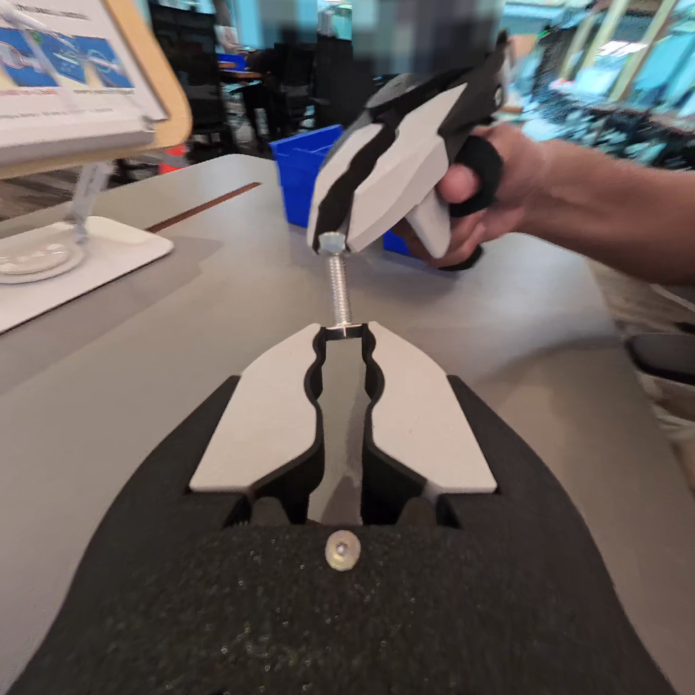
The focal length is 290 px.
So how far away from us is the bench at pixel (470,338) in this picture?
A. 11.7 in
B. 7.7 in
A
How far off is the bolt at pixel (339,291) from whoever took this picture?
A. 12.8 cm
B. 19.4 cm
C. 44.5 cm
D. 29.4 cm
A
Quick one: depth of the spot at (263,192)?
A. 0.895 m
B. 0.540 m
B
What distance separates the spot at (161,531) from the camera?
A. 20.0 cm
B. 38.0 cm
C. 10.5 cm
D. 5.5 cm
D
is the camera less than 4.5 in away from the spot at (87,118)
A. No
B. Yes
A
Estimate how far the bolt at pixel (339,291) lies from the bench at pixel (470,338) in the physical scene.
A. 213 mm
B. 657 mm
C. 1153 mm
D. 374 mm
A
